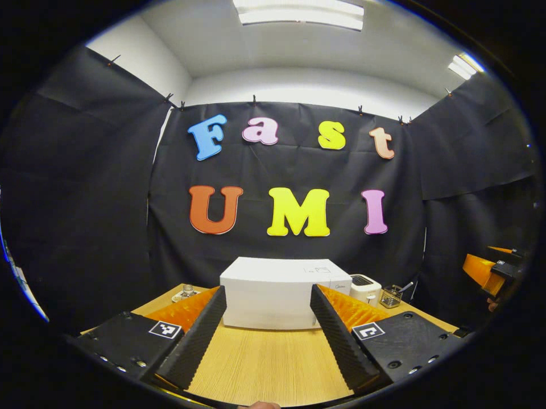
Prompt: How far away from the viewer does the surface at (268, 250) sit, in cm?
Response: ~93.7 centimetres.

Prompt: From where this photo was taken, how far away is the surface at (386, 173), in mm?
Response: ~1006 millimetres.

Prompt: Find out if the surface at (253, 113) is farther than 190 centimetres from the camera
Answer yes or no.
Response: No.

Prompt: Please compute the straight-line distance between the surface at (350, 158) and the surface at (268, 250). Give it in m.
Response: ~0.811 metres.

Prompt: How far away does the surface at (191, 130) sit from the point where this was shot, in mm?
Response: ~1026 millimetres.

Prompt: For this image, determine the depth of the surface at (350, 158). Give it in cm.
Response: ~105.3 centimetres.

